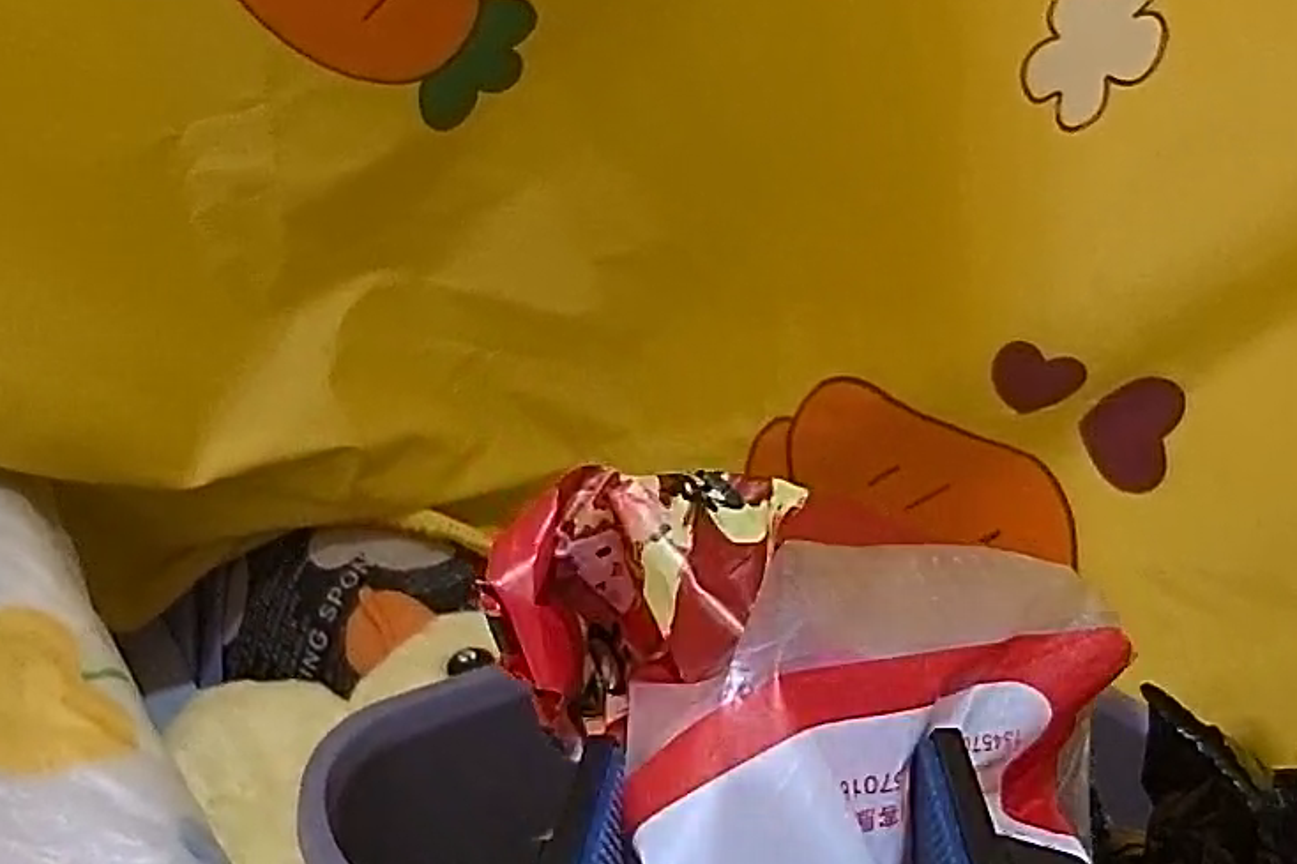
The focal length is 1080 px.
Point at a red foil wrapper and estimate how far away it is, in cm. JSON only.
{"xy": [594, 583], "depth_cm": 11.8}
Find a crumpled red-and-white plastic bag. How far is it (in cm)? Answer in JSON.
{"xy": [788, 795], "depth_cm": 10.2}
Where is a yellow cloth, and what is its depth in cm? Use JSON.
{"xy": [788, 0], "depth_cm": 43.8}
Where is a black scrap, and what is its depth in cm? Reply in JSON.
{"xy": [1213, 848], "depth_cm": 15.3}
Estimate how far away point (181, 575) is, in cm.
48.2
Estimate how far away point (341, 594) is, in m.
0.49
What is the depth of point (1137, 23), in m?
0.35
